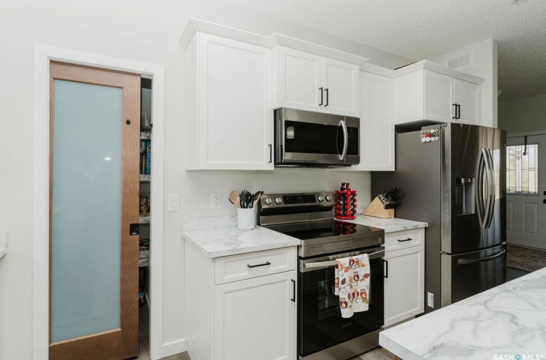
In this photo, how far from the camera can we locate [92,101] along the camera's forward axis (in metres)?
2.00

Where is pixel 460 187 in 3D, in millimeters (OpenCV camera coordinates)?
(1593, 63, 2549)

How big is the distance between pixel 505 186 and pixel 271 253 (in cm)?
245

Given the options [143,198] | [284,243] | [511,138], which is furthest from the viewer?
[511,138]

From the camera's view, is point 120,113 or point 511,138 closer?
point 120,113

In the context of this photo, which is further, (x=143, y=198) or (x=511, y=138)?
(x=511, y=138)

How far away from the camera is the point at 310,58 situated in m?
2.25

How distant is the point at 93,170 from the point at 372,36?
2733mm

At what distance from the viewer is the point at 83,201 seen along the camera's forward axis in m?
1.99

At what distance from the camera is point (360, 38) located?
9.86ft

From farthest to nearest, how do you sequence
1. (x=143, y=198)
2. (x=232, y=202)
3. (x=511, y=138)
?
(x=511, y=138)
(x=143, y=198)
(x=232, y=202)

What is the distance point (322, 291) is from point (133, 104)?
71.7 inches

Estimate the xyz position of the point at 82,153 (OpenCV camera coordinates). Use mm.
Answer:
(-1251, -171, 1976)

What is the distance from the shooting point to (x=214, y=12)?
7.68 ft

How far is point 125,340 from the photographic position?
2.12 m

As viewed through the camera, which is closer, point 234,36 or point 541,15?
point 234,36

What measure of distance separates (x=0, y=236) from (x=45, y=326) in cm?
61

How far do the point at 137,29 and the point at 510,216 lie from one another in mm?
6641

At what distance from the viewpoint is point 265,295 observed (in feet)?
6.02

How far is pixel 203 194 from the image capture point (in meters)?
2.32

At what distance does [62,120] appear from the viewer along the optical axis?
1.92 m

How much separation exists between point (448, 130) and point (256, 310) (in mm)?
2042

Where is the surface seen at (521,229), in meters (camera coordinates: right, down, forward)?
(4.51, 0.90, 5.46)
